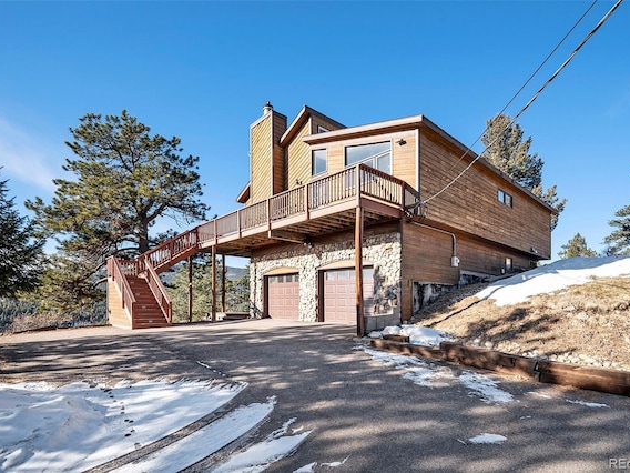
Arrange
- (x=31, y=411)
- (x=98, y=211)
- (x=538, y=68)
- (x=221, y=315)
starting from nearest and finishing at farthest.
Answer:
(x=31, y=411) → (x=538, y=68) → (x=221, y=315) → (x=98, y=211)

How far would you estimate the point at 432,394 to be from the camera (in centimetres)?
418

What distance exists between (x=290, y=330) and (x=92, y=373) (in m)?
5.46

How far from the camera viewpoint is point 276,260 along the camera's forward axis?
15.3 m

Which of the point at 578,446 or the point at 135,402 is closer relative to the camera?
the point at 578,446

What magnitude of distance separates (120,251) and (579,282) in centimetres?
2301

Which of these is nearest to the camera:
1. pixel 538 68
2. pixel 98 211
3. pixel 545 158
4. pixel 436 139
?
pixel 538 68

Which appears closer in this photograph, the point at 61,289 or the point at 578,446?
the point at 578,446

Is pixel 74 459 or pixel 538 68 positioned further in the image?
pixel 538 68

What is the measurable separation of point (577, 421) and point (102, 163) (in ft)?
82.5

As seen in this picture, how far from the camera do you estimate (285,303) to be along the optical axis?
14.7 metres

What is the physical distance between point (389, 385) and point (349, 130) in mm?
9492

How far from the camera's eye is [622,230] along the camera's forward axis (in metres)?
25.9

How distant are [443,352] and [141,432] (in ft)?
15.9

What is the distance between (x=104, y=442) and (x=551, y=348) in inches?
282

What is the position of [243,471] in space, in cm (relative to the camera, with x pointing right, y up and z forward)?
(-56, -185, 264)

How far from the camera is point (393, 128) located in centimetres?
1101

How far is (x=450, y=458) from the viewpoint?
269cm

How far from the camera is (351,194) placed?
9.63 meters

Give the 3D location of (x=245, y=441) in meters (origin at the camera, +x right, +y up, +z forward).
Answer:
(-0.65, -1.93, 3.16)

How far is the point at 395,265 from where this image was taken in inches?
410

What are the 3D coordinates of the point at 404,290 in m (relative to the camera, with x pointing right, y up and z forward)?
(2.80, -1.68, 10.28)

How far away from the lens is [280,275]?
49.9 feet
